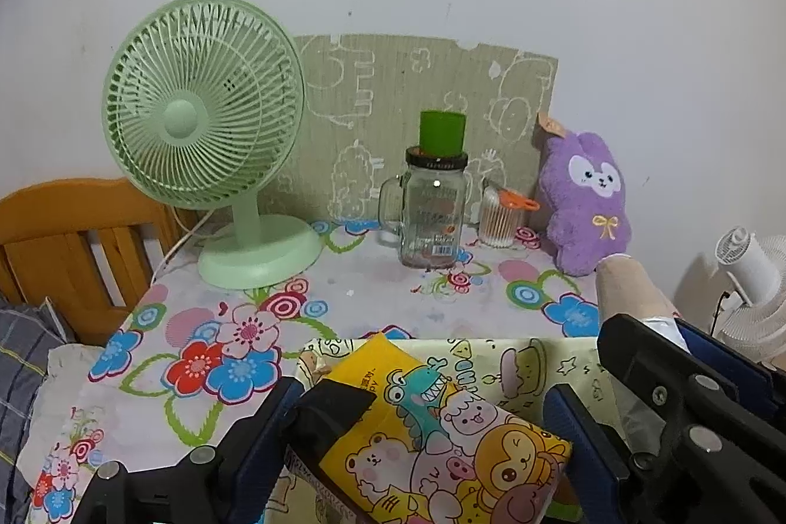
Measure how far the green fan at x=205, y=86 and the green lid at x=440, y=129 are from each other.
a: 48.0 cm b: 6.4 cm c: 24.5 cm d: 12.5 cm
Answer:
c
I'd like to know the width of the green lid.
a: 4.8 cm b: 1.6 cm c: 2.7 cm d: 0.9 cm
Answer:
a
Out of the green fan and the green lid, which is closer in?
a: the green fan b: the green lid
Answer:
a
